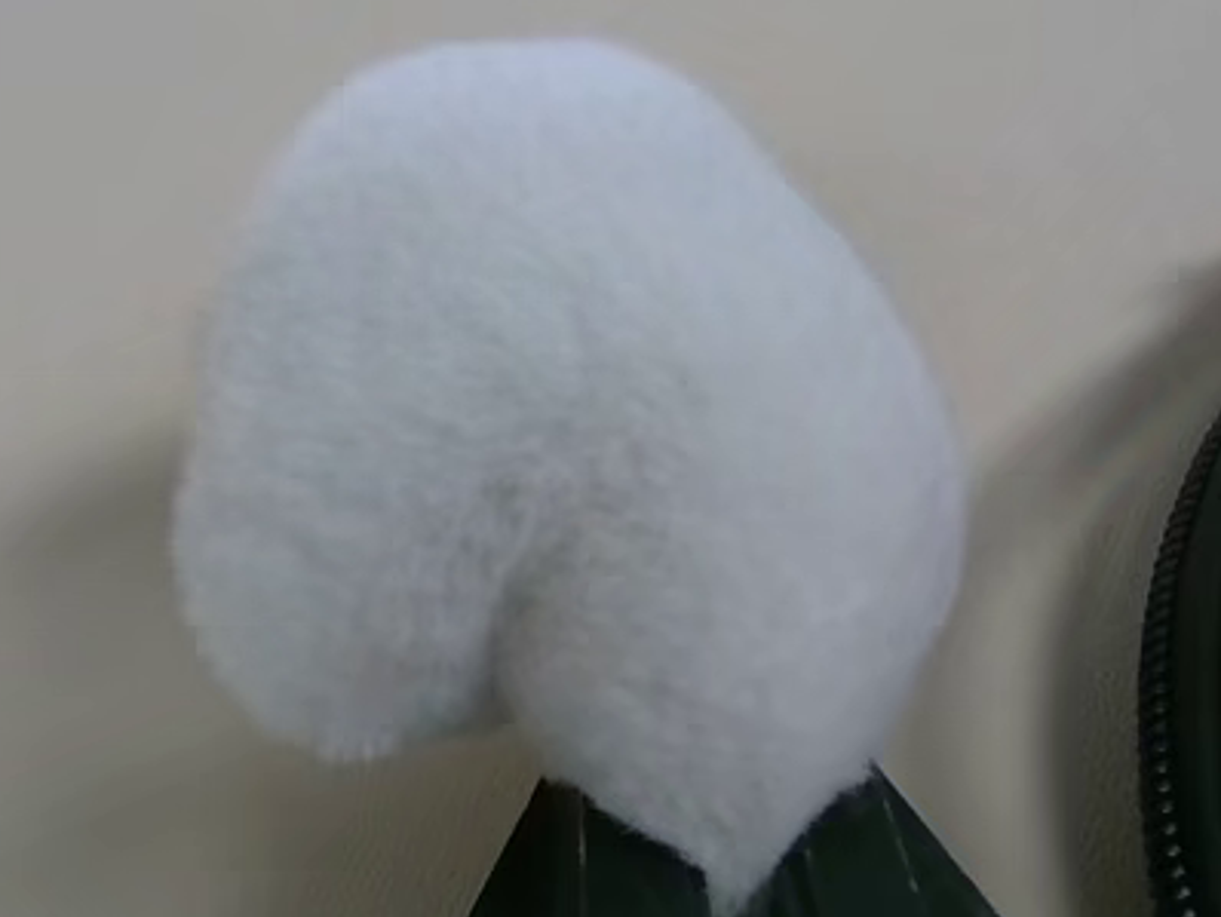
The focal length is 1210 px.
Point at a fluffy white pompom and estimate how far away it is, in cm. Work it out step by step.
Position in the image: (578, 449)
Opposite edges: (221, 301), (949, 594)
Span in pixels = sqrt((949 - 221)^2 + (594 - 301)^2) = 785 px
Real span ≈ 4.7 cm
Depth = focal length * real span / span in pixels = 1210 * 4.7 / 785 = 7.2 cm
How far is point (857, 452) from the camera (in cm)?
6.9
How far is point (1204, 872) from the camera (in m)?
0.098
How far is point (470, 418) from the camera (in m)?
0.068
